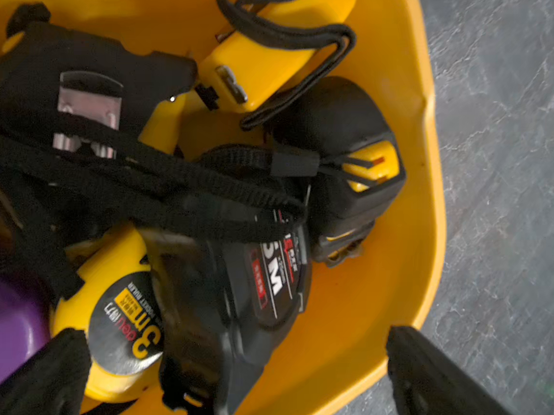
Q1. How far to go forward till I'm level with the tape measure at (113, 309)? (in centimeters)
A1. 2 cm

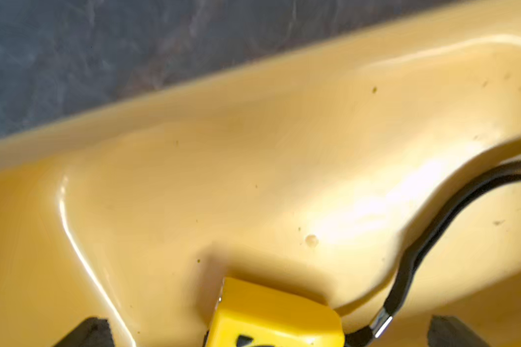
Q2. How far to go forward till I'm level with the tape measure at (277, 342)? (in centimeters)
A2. 3 cm

